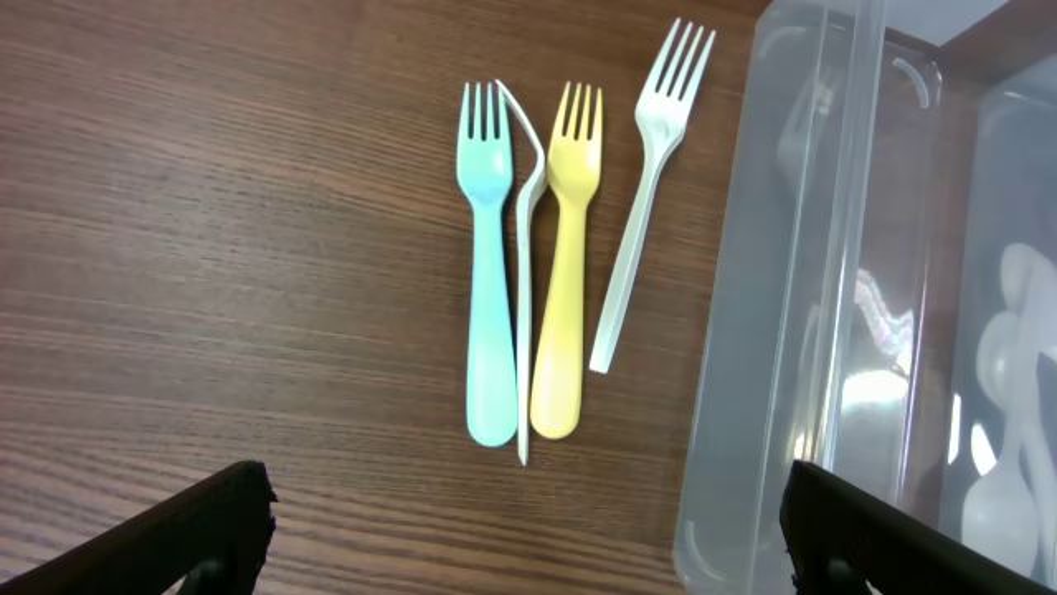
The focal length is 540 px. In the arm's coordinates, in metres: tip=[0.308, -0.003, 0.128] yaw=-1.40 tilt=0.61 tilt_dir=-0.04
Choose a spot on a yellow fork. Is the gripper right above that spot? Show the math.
Yellow fork: pixel (567, 263)
Where the gripper would land: (479, 420)
Gap right in the picture ≈ 0.037 m
Gap up in the picture ≈ 0.070 m
Picture right, in the arm's axes = (cos(yaw), sin(yaw)) = (cos(-1.40), sin(-1.40)) = (0.170, -0.985)
Picture up, in the arm's axes = (-sin(yaw), cos(yaw)) = (0.985, 0.170)
Move = gap right · picture right + gap up · picture up = 0.037 · (0.170, -0.985) + 0.070 · (0.985, 0.170) = (0.075, -0.025) m
Goal = tip + move = (0.308, -0.003) + (0.075, -0.025) = (0.383, -0.028) m
Length of the move = √(0.075² + (-0.025)²) = 0.079 m
Lined up (within 0.02 m)? 0.079 ≥ 0.02, so no
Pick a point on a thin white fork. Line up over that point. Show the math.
Thin white fork: pixel (526, 283)
Where the gripper would land: (479, 420)
Gap right in the picture ≈ 0.020 m
Gap up in the picture ≈ 0.061 m
Picture right, in the arm's axes = (cos(yaw), sin(yaw)) = (cos(-1.40), sin(-1.40)) = (0.170, -0.985)
Picture up, in the arm's axes = (-sin(yaw), cos(yaw)) = (0.985, 0.170)
Move = gap right · picture right + gap up · picture up = 0.020 · (0.170, -0.985) + 0.061 · (0.985, 0.170) = (0.063, -0.009) m
Goal = tip + move = (0.308, -0.003) + (0.063, -0.009) = (0.371, -0.012) m
Length of the move = √(0.063² + (-0.009)²) = 0.064 m
Lined up before the move (within 0.02 m)? 0.064 ≥ 0.02, so no
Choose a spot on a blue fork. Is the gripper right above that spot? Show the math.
Blue fork: pixel (488, 283)
Where the gripper would land: (479, 420)
Gap right in the picture ≈ 0.002 m
Gap up in the picture ≈ 0.060 m
Picture right, in the arm's axes = (cos(yaw), sin(yaw)) = (cos(-1.40), sin(-1.40)) = (0.170, -0.985)
Picture up, in the arm's axes = (-sin(yaw), cos(yaw)) = (0.985, 0.170)
Move = gap right · picture right + gap up · picture up = 0.002 · (0.170, -0.985) + 0.060 · (0.985, 0.170) = (0.059, 0.008) m
Goal = tip + move = (0.308, -0.003) + (0.059, 0.008) = (0.367, 0.005) m
Length of the move = √(0.059² + 0.008²) = 0.060 m
Lined up (within 0.02 m)? 0.060 ≥ 0.02, so no
